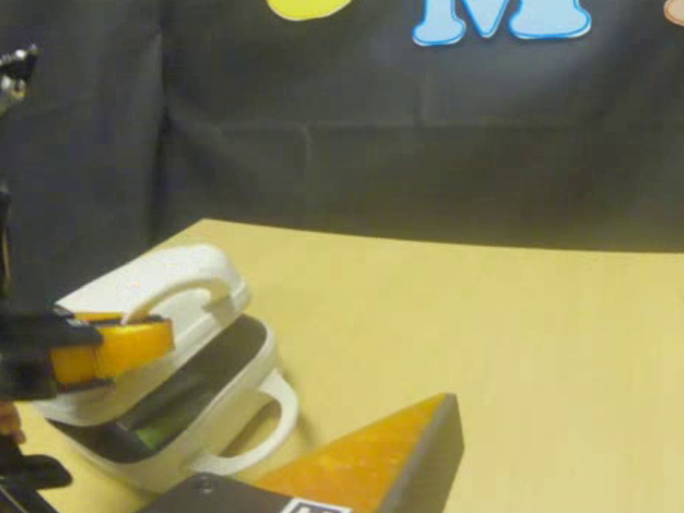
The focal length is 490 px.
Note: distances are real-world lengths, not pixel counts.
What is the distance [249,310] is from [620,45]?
715mm

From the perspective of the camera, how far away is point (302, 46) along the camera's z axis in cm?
90.4

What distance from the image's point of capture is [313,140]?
37.97 inches

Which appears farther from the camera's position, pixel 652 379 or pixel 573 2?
pixel 573 2

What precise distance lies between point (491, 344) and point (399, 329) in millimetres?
113

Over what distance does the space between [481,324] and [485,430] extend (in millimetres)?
171

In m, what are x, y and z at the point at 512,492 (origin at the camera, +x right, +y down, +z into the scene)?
(0.107, 0.214, 0.320)

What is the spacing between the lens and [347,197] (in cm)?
96.8

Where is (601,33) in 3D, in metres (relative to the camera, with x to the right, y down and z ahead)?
(0.374, -0.397, 0.583)

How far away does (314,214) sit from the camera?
1033 mm

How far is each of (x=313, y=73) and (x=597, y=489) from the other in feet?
2.971

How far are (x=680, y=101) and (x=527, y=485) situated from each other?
0.657 m

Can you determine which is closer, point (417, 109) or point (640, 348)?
point (640, 348)

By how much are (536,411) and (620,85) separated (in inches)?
22.56

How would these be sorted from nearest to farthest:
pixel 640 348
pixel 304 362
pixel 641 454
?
pixel 641 454 → pixel 640 348 → pixel 304 362

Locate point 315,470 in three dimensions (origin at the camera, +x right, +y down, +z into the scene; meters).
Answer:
(-0.013, 0.063, 0.117)

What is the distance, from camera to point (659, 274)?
1.705 feet

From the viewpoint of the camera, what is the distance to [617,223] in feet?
2.269

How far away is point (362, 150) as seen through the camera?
0.909m

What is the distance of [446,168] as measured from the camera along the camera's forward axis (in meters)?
0.825

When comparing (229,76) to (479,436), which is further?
(229,76)

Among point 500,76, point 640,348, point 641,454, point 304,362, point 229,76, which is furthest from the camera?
point 229,76

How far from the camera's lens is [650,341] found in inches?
16.47
